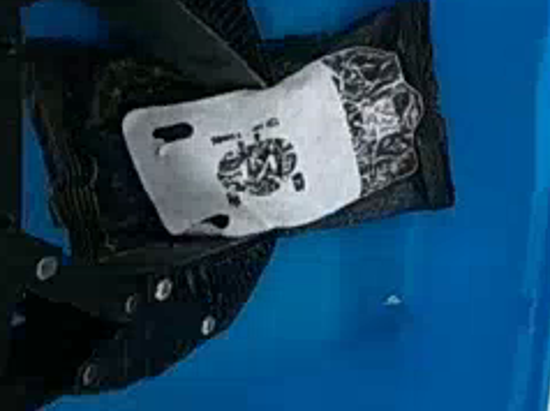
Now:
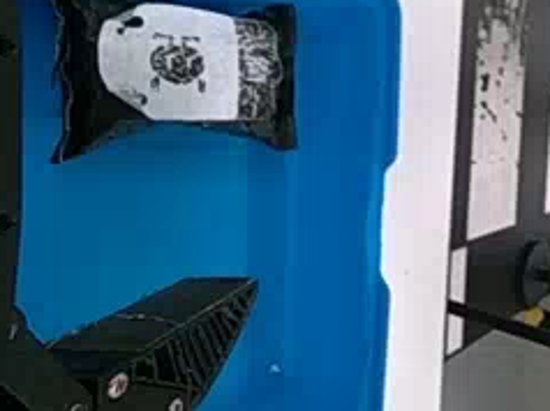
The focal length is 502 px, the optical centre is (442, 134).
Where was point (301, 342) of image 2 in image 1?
[431, 273]
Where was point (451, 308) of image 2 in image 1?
out of view
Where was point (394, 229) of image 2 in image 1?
out of view
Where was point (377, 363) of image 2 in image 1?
[546, 325]
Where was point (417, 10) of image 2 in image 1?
out of view
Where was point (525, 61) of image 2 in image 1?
out of view
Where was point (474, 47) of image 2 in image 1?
out of view
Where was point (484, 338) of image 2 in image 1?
out of view
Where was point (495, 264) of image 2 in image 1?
out of view
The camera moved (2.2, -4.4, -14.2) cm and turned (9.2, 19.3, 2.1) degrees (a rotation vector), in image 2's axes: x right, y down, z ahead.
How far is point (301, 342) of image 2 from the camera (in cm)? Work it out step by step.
In image 1: (431, 273)
Lens distortion: small
With the camera's turn undone = (431, 273) rotated by (-9.2, -19.3, -2.1) degrees = (255, 382)
Disparity in x = 255 − 301 = -46 px
Pixels from centre = 255 − 442 = -187 px
Depth = (focal length × move right − pixels from centre × move ahead) ÷ disparity = (502 × 2.2 − (-187) × (-14.2)) ÷ (-46) = (1104.4 − 2655.4) ÷ (-46) = -1551 ÷ (-46) = 33.7 cm
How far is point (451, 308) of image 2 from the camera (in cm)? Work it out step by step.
In image 1: out of view, so can't triangulate
Estimated depth ≈ 176.4 cm
